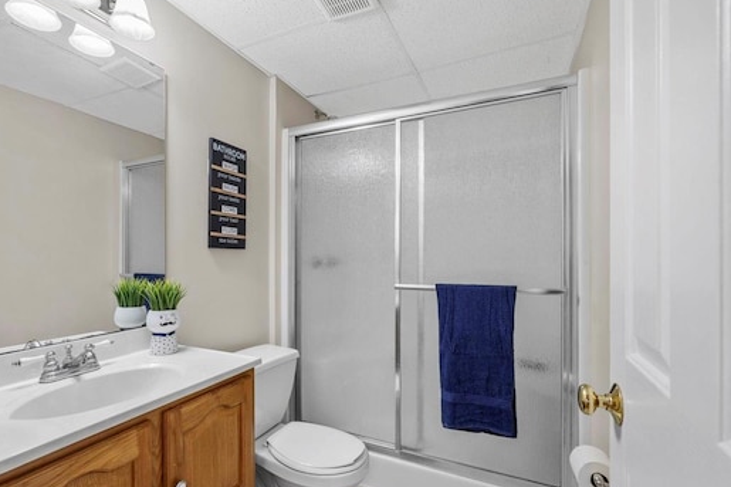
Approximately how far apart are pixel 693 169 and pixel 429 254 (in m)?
1.56

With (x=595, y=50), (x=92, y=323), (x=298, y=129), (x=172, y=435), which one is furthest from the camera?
(x=298, y=129)

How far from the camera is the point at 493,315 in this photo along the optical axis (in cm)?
179

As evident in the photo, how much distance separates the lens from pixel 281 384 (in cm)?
184

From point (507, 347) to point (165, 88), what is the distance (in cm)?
191

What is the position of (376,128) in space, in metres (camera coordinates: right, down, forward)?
(0.05, -0.64, 2.15)

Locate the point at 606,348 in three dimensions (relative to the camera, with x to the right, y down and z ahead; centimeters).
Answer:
(87, 39, 143)

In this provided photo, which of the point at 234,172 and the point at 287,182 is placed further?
the point at 287,182

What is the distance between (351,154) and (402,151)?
0.31 meters

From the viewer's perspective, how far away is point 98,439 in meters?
0.86

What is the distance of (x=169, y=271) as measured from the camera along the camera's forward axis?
1.59 m

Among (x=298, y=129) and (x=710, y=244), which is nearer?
(x=710, y=244)

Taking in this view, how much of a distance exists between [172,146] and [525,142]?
5.31 ft

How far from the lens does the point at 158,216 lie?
1.55 m

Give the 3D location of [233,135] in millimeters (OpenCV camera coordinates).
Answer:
(-716, -575, 1987)

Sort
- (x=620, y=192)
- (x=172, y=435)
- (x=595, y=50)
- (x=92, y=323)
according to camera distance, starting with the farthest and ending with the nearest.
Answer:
(x=595, y=50)
(x=92, y=323)
(x=172, y=435)
(x=620, y=192)

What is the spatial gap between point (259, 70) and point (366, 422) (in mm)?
2123

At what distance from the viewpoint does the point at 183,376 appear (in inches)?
46.9

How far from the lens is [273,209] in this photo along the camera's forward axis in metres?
2.29

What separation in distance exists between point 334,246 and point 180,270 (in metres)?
0.87

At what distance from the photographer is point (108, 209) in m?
1.37

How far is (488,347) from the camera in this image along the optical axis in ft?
5.84
